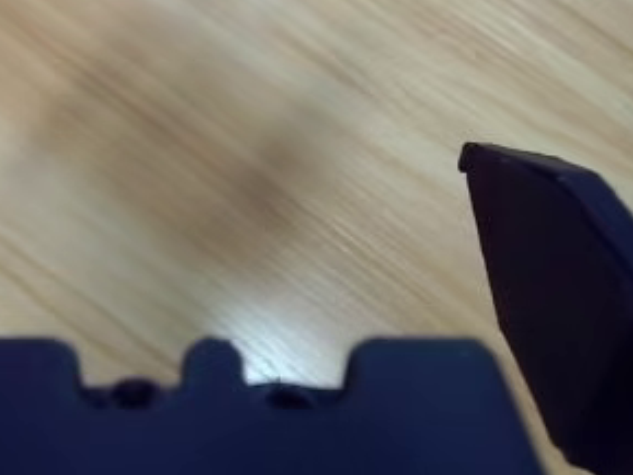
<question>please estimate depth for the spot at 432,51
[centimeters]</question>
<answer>29</answer>
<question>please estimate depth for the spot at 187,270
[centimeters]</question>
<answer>26</answer>
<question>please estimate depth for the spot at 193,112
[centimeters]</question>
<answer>27</answer>
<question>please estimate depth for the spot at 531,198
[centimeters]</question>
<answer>11</answer>
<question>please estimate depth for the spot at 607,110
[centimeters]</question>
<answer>30</answer>
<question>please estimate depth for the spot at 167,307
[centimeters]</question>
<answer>26</answer>
